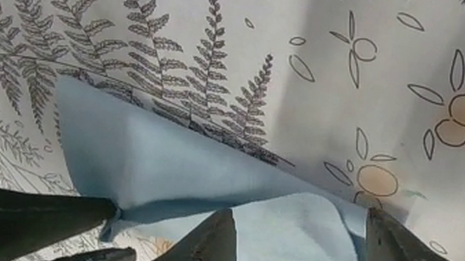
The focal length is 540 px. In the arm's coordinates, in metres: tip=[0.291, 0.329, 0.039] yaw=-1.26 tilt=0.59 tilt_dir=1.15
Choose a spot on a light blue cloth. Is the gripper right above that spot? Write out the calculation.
Light blue cloth: pixel (168, 176)
Spot straight below the gripper: (337, 178)
Error right in the image ≈ -0.065 m
Error up in the image ≈ -0.014 m
Image right, in the arm's axes = (cos(yaw), sin(yaw)) = (cos(-1.26), sin(-1.26)) = (0.306, -0.952)
Image up, in the arm's axes = (-sin(yaw), cos(yaw)) = (0.952, 0.306)
Move = error right × image right + error up × image up = -0.065 × (0.306, -0.952) + (-0.014) × (0.952, 0.306) = (-0.033, 0.058) m
New position = tip + move = (0.291, 0.329) + (-0.033, 0.058) = (0.258, 0.387) m
Length of the move = √((-0.033)² + 0.058²) = 0.067 m
Lined up (within 0.02 m)? 0.067 ≥ 0.02, so no
